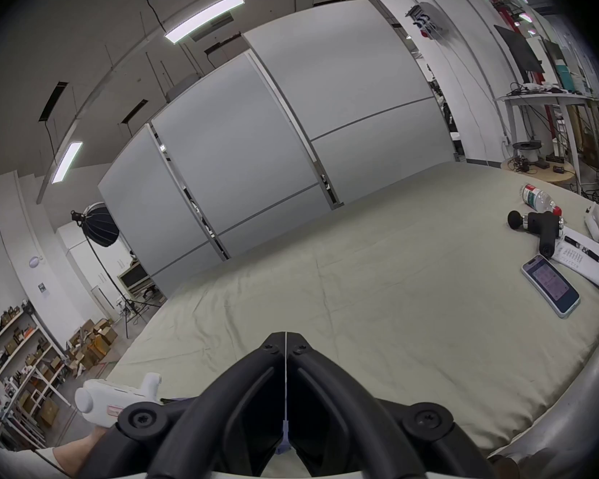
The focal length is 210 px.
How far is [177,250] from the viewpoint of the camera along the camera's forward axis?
169.5cm

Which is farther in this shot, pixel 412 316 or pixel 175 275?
pixel 175 275

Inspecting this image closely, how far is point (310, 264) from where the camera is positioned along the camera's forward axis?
707mm

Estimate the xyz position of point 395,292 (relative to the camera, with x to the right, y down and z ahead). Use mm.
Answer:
(212, 114, 414)

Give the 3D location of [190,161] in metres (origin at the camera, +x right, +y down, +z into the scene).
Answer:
(-0.873, -0.643, 1.442)

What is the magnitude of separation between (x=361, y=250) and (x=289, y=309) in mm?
288

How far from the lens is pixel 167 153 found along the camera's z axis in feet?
4.62

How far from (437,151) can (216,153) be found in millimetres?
1785

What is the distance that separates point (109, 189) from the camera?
1.46 metres

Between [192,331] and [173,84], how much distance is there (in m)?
7.53

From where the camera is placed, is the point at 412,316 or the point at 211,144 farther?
the point at 211,144

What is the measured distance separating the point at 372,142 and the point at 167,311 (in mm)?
1763

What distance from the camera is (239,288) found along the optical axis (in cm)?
79.7

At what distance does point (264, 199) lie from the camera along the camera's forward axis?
1556mm

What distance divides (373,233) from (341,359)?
46.4 centimetres

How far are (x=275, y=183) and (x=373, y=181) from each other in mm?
749

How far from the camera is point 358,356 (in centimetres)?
32.1

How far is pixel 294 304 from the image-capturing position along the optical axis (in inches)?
21.55

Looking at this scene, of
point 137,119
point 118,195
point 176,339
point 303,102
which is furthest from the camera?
point 137,119

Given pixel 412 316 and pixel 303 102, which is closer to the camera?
pixel 412 316

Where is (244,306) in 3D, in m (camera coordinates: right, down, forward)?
(-0.181, 0.225, 0.645)

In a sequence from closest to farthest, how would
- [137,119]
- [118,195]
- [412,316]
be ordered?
[412,316] < [118,195] < [137,119]

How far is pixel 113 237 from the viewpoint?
8.299 feet
